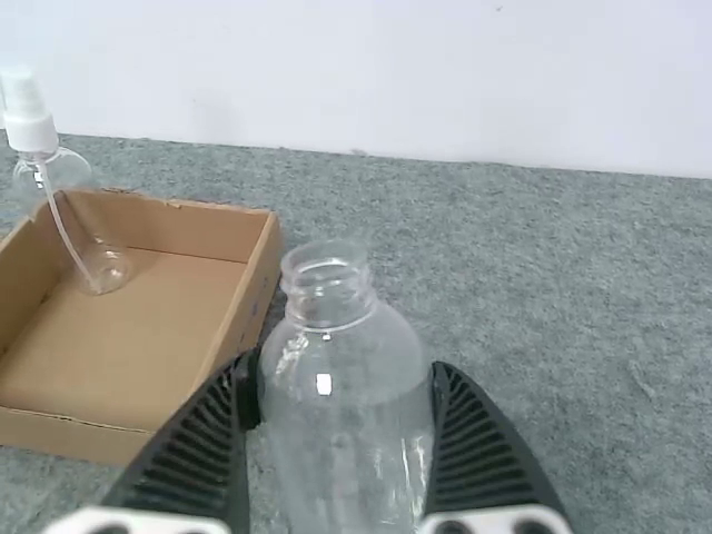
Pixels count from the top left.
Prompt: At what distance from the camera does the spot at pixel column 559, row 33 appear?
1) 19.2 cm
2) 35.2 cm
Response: 2)

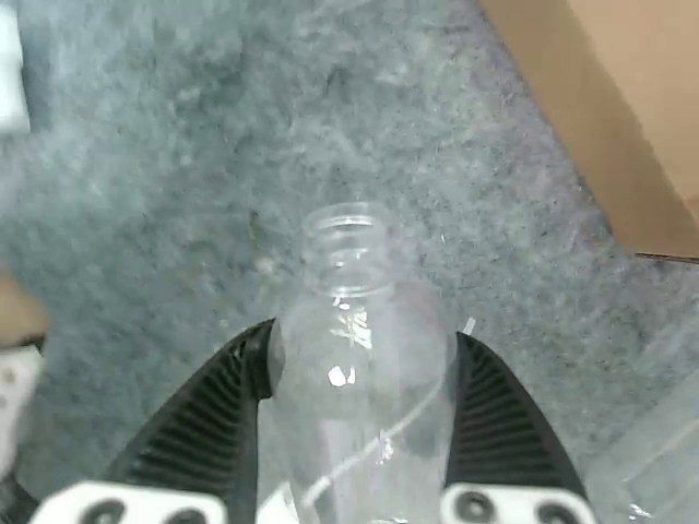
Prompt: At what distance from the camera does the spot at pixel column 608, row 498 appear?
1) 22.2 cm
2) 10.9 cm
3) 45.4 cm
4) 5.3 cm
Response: 1)

